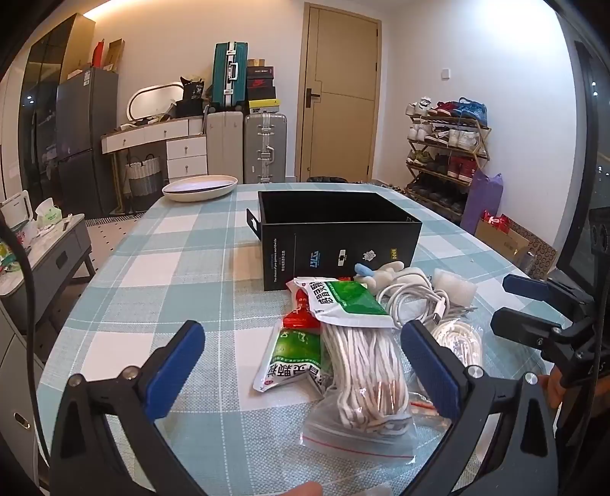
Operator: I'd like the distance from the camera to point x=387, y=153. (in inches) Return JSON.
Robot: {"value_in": 92.1}
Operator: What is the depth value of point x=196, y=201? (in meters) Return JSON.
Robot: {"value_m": 0.493}
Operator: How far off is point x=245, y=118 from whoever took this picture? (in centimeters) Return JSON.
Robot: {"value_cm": 160.0}
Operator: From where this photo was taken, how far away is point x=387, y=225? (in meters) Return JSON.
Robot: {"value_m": 0.232}
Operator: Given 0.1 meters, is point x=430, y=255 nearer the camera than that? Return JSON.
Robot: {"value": false}
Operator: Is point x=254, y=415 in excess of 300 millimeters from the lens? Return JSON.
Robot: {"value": false}
